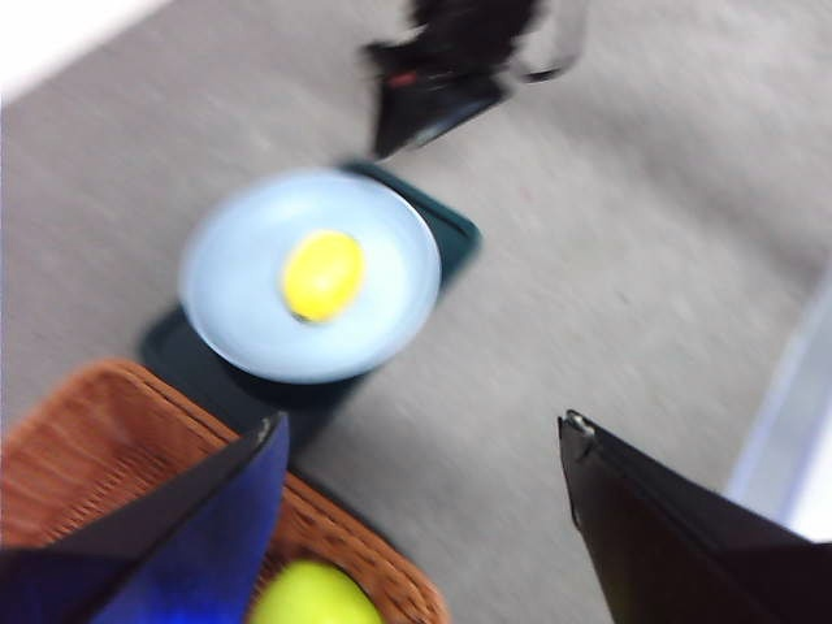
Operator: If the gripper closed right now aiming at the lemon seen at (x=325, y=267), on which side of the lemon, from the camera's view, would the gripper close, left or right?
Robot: right
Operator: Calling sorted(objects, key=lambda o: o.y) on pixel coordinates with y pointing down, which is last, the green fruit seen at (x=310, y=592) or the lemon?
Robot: the green fruit
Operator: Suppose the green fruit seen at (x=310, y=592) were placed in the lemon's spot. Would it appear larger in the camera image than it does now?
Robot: no
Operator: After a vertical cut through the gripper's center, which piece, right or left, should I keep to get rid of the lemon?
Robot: right
